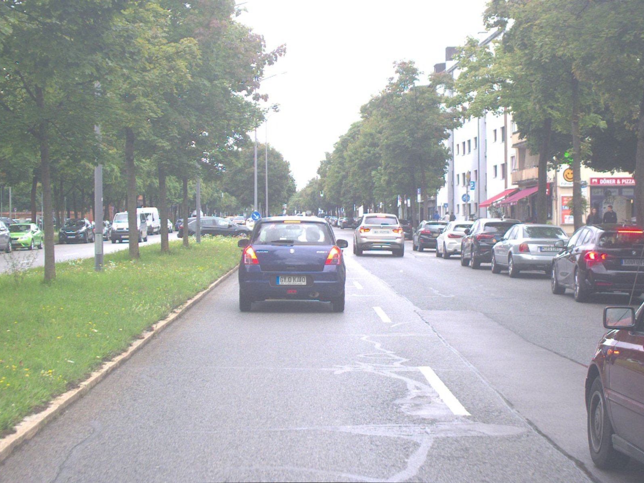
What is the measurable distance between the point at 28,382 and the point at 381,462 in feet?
10.4

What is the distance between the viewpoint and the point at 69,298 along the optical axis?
66.7 ft

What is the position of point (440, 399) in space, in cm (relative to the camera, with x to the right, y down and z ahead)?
(99, 131, 1156)

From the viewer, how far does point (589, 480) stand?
26.4ft

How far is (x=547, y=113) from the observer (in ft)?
160

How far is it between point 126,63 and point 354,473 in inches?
382

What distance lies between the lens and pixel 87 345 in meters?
13.6

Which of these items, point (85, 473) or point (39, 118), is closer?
point (85, 473)

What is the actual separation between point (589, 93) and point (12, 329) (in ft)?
95.6

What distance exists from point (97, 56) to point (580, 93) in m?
27.3

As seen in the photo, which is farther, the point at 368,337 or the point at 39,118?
the point at 39,118

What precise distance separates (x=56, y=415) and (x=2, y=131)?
13.5 metres

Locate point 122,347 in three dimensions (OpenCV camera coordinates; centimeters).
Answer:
(-200, 106, 1382)

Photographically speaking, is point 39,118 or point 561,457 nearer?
point 561,457

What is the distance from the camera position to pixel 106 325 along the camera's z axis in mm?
15485

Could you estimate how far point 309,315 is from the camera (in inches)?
814

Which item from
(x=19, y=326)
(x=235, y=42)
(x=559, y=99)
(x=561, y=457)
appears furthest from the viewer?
(x=559, y=99)

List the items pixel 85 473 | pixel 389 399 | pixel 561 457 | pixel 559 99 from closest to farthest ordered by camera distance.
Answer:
pixel 85 473, pixel 561 457, pixel 389 399, pixel 559 99

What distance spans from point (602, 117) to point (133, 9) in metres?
33.6

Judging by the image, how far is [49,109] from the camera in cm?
2288

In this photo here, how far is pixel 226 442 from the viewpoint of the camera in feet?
30.1

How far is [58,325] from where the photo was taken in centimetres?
1565

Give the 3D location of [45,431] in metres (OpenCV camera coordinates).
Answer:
(-1.85, 1.27, 9.23)
